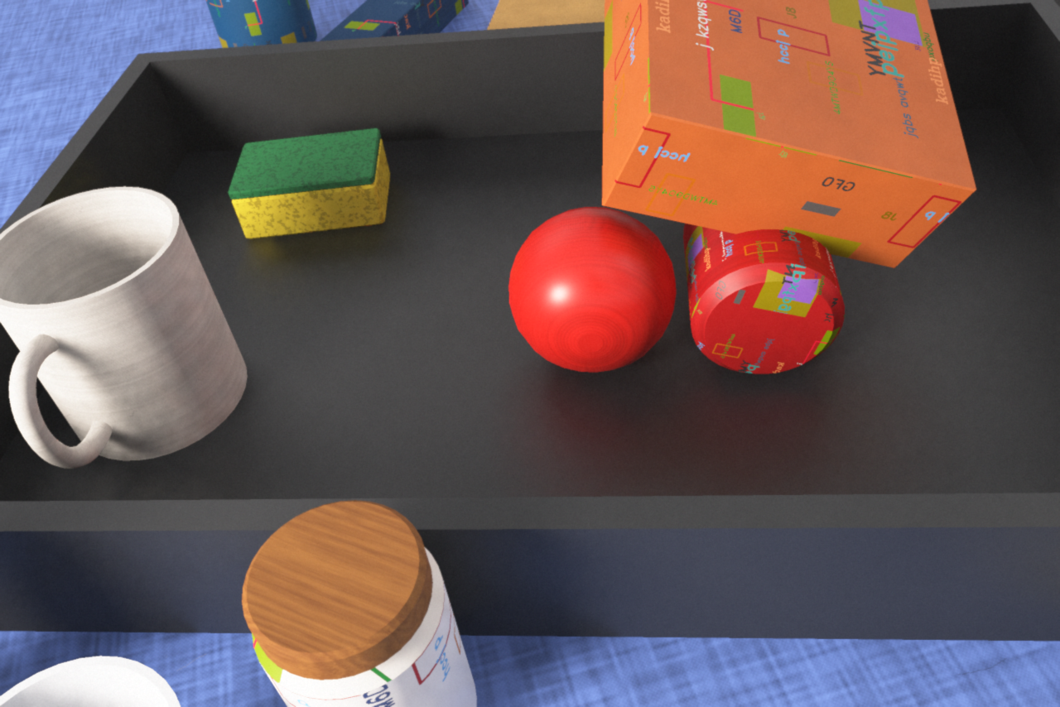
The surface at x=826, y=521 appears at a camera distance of 31 centimeters.
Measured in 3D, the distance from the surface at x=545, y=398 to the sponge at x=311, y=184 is 21 centimeters.
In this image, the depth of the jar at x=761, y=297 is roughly 42 centimeters.
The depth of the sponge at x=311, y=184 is 57 centimeters.
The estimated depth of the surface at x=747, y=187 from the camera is 41 centimeters.
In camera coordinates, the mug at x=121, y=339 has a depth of 42 centimeters.
